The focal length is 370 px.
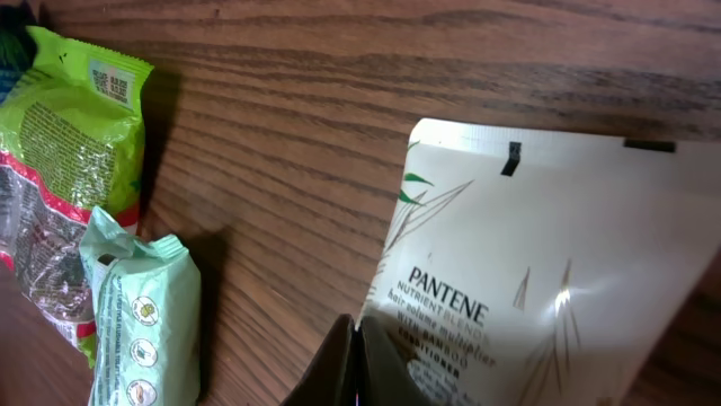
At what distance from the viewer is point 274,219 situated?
0.150m

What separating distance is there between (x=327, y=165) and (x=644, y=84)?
3.67 inches

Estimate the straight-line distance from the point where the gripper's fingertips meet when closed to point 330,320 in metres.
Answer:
0.046

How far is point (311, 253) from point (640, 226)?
10.2 cm

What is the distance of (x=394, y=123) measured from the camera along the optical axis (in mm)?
118

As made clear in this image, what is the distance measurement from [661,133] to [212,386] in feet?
0.674

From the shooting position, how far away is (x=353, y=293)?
0.434 ft

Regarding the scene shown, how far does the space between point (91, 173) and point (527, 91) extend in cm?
19.0

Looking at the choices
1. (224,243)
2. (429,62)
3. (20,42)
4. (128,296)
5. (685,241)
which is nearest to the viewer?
(685,241)

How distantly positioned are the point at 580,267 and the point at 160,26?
20.6cm

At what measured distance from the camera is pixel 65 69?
199mm

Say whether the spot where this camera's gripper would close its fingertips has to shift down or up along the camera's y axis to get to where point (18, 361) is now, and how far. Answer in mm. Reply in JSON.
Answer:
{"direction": "down", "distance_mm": 117}

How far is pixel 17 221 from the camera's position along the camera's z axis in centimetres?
20.5

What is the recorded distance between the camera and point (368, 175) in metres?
0.125

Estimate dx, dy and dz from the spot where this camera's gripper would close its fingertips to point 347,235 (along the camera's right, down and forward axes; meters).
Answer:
(-0.003, -0.023, 0.037)

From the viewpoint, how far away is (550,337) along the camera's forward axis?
0.271ft

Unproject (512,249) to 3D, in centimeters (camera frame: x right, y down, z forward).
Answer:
(3.7, 1.1, 8.7)

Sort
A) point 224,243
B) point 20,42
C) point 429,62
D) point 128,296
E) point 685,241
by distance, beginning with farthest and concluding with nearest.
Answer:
point 20,42, point 224,243, point 128,296, point 429,62, point 685,241

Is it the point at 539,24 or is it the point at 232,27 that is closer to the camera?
the point at 539,24

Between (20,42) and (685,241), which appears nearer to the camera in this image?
(685,241)

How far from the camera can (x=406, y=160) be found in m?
0.115

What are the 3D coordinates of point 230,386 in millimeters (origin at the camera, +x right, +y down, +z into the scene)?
(-61, 89, 175)

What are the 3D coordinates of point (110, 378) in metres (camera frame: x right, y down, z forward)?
(-0.105, 0.075, 0.154)

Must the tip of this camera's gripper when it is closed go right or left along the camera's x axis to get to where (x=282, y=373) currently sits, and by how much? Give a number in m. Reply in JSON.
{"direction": "left", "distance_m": 0.032}

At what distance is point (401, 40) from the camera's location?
0.375 feet

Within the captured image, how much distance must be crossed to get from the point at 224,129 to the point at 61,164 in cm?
8.8

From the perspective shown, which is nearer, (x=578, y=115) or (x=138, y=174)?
(x=578, y=115)
